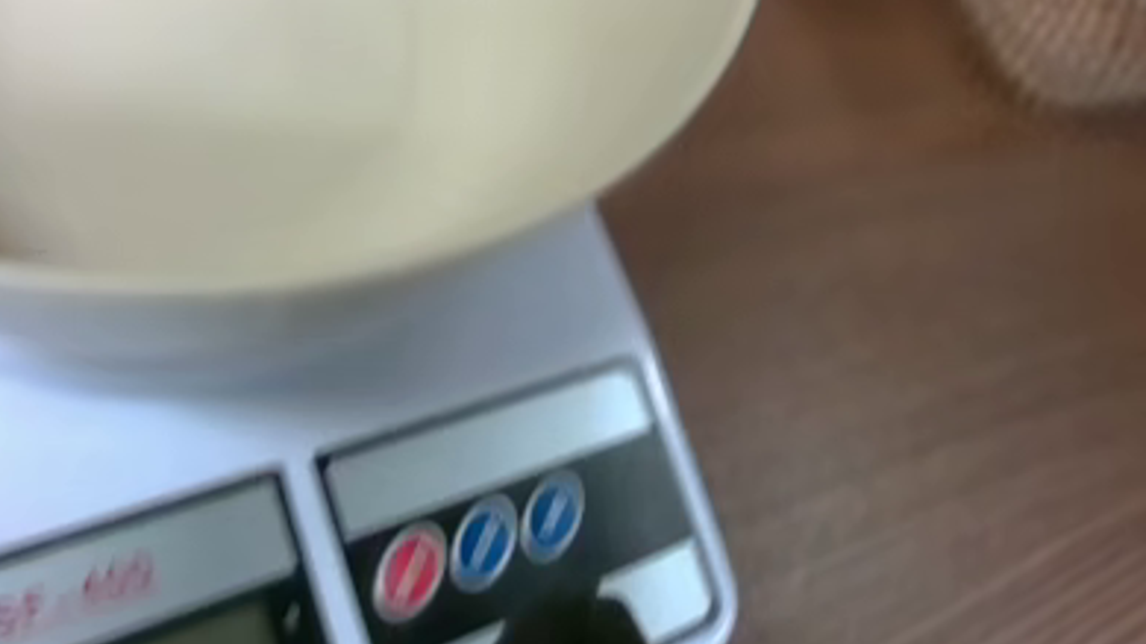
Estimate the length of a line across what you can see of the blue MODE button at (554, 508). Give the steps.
Physical size ≈ 1.7 cm
Endpoints: (541, 564), (564, 473)
Size in the image = √((564 - 541)² + (564 - 473)²) = 94 px
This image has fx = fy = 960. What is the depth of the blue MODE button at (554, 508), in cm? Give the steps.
Depth = focal length × physical size / size in the image = 960 × 1.7 / 94 = 17.4 cm
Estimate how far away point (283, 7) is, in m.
0.17
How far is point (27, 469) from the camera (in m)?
0.14
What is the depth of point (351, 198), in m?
0.16
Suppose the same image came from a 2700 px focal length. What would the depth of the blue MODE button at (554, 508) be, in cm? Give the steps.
Depth = focal length × physical size / size in the image = 2700 × 1.7 / 94 = 48.8 cm
